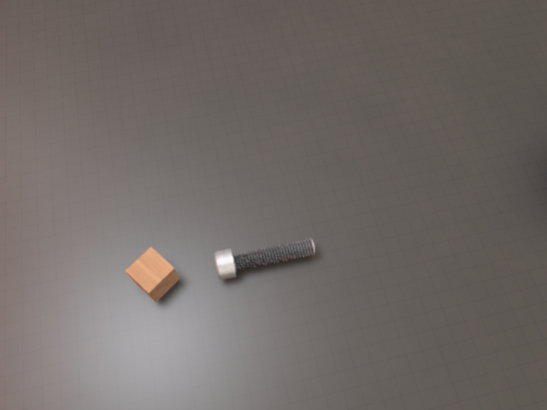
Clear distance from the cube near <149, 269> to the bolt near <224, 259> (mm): 26 mm
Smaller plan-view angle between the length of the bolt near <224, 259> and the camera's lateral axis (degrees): 12 degrees
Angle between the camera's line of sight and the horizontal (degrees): 64 degrees
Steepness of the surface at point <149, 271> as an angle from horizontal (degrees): 0 degrees
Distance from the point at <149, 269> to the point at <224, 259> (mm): 47 mm
